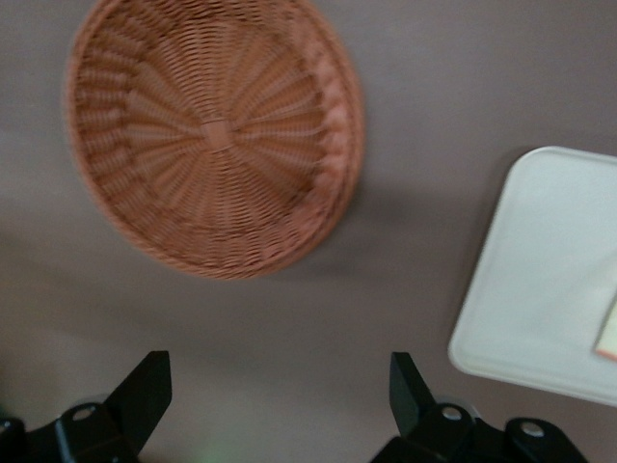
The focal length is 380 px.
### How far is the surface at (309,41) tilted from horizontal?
60 degrees

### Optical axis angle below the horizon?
72 degrees

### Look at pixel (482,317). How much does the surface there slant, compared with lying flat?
0 degrees

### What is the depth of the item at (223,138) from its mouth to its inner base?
5 cm

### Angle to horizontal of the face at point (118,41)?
58 degrees

